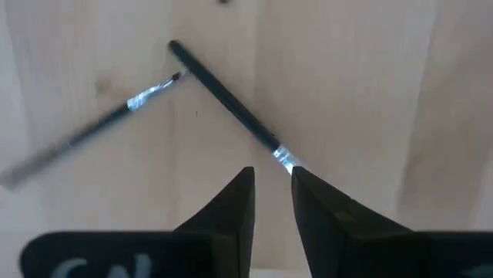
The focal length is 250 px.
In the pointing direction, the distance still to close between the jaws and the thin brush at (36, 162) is 4.6 cm.
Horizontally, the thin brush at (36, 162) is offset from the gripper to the left.
